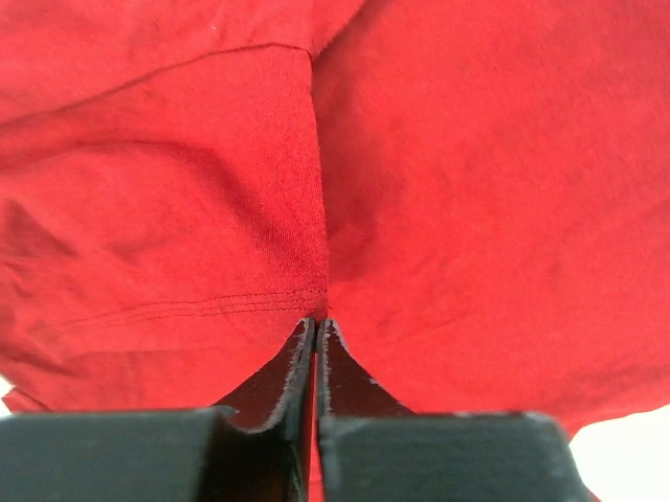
How much distance separates the camera from the spot at (155, 51)?
[1] 27.3 centimetres [2] 18.0 centimetres

2

Straight-line distance, the spot at (195, 253) to the spot at (155, 51)?
[1] 20.2 centimetres [2] 6.4 centimetres [3] 9.3 centimetres [4] 13.7 centimetres

3

Where along the depth axis is the spot at (195, 253), counting from the camera?
[1] 20.2 centimetres [2] 43.3 centimetres [3] 9.4 centimetres

1

Which object lies further away from the lens, the spot at (608, 477) or the spot at (350, 338)?
[1] the spot at (350, 338) [2] the spot at (608, 477)

2

What's the depth of the spot at (181, 378) in this frame?
[1] 11.2 centimetres [2] 112.5 centimetres [3] 24.2 centimetres [4] 52.1 centimetres

3

